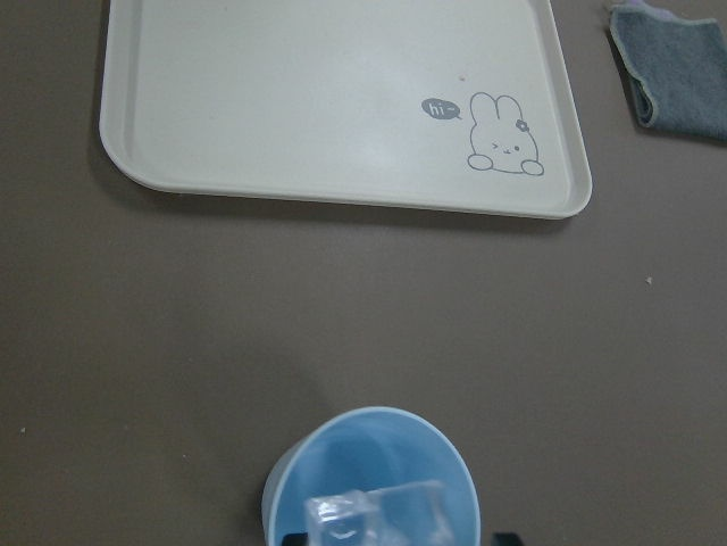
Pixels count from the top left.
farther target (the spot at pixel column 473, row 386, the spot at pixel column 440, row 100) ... the spot at pixel column 440, row 100
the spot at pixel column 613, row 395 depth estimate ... 0.329 metres
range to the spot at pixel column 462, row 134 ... 0.355 metres
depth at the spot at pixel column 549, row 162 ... 0.372 metres
